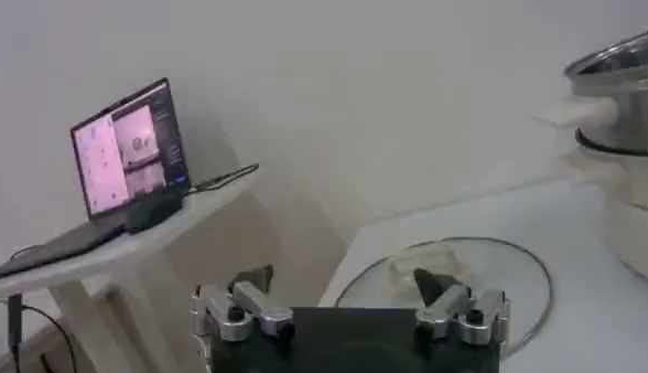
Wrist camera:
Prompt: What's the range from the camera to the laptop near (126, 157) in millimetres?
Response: Approximately 849 millimetres.

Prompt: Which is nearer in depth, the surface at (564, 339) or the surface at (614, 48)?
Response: The closer one is the surface at (564, 339).

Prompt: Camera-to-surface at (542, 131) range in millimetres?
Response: That's 659 millimetres.

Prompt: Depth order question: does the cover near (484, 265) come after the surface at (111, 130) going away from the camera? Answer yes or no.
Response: No

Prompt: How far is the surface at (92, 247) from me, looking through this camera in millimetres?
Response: 561 millimetres from the camera.

